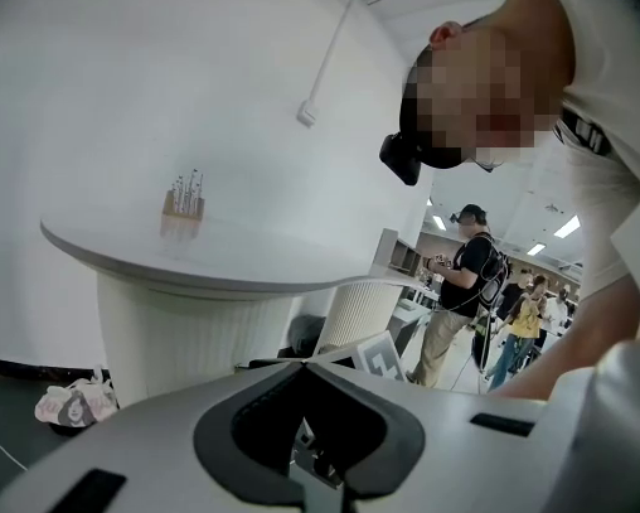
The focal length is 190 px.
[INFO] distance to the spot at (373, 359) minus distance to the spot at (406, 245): -151.5 centimeters
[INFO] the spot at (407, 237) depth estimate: 190.9 centimeters
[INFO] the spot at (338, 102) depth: 86.4 centimeters
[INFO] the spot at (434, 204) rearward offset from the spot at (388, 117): 305.5 centimeters
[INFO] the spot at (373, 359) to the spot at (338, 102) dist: 115.4 centimeters
